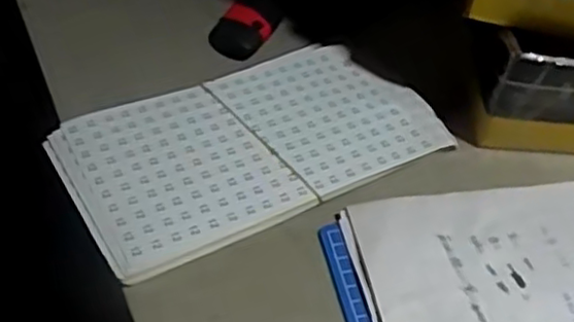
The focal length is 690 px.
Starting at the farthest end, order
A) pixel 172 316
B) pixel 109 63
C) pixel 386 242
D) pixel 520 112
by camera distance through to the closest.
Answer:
pixel 109 63, pixel 520 112, pixel 386 242, pixel 172 316

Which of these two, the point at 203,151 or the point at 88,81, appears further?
the point at 88,81

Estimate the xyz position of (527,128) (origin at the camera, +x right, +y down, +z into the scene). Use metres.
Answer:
(0.156, -0.021, 0.450)

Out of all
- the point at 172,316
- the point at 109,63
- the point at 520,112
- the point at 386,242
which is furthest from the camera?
the point at 109,63

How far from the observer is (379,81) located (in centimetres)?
48.9

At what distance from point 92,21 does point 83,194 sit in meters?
0.21

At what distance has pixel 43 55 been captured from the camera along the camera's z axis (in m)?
0.56

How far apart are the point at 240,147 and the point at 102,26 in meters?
0.20

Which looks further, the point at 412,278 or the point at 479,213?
the point at 479,213

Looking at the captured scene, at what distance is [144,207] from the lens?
0.39 metres

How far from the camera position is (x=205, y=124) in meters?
0.44

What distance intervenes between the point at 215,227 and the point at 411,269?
0.11m

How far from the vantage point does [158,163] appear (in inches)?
16.42

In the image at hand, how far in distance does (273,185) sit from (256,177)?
13mm

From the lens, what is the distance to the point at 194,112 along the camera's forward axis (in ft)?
1.47

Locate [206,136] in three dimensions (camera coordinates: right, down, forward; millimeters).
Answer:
(-51, -15, 436)

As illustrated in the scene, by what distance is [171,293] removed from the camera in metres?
0.36

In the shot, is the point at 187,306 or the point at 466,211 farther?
the point at 466,211

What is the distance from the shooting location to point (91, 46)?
0.56 metres

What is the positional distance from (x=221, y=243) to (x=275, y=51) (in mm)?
184

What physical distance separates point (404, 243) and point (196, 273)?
0.12m

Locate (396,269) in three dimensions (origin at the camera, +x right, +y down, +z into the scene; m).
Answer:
(0.061, 0.061, 0.380)

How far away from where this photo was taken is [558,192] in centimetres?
43.0
